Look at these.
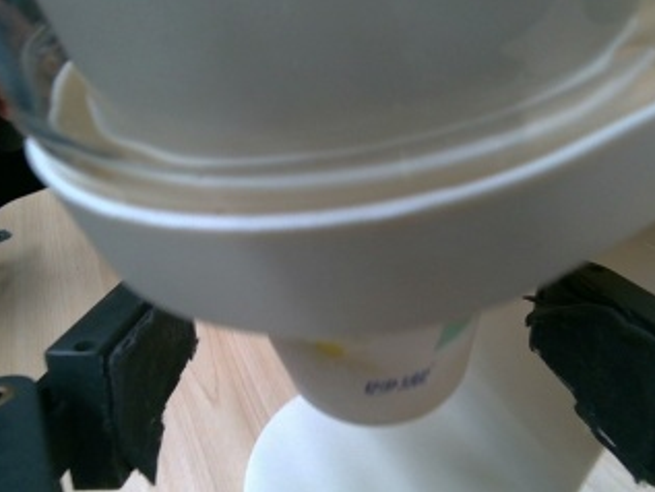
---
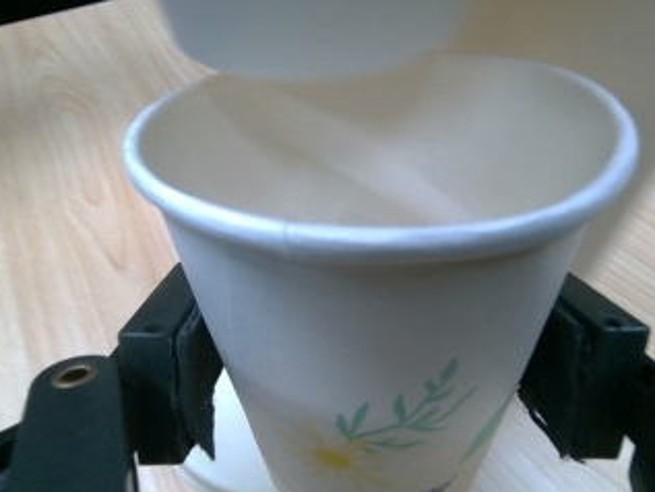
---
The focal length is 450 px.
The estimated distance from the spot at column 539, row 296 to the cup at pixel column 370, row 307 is 23 mm.
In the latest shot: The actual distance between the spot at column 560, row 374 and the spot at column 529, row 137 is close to 41 mm.
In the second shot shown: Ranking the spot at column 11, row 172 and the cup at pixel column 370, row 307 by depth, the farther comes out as the spot at column 11, row 172.
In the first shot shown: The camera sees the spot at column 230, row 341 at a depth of 265 mm.
